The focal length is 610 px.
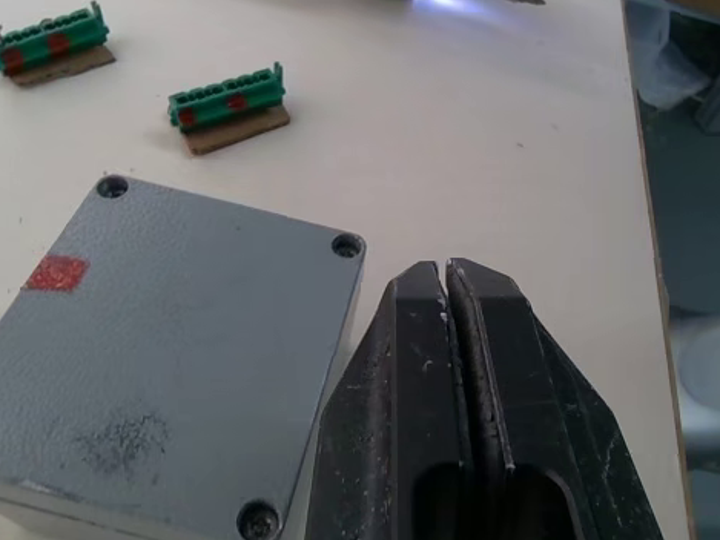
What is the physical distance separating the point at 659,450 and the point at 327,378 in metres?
0.123

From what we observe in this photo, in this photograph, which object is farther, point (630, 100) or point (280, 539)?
point (630, 100)

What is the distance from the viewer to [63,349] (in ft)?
0.438

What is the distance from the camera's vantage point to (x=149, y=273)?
14.6 cm

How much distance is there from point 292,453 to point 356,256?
51 millimetres

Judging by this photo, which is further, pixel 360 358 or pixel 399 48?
pixel 399 48

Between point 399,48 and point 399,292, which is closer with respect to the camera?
point 399,292

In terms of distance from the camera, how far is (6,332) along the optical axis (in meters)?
0.134

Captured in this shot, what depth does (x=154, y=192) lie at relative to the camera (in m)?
0.159

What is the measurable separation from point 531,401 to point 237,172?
196mm

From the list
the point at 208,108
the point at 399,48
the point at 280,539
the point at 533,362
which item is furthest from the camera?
the point at 399,48

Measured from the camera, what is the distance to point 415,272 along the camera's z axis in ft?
0.291

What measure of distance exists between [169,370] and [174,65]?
18.4 cm

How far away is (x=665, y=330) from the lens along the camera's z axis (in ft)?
0.727

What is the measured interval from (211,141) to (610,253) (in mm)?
166

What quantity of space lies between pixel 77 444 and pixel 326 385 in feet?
0.167

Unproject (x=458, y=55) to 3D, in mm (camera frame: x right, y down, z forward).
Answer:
(50, -108, 298)

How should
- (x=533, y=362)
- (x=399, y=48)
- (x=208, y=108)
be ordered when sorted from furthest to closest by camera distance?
(x=399, y=48) > (x=208, y=108) > (x=533, y=362)

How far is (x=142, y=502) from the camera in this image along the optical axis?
119mm

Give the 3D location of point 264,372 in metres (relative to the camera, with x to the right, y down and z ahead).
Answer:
(-0.021, 0.022, 0.136)

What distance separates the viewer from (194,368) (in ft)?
0.442

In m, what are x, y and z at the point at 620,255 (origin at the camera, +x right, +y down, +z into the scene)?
(0.105, -0.006, 0.239)

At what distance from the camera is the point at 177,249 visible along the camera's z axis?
0.495 feet
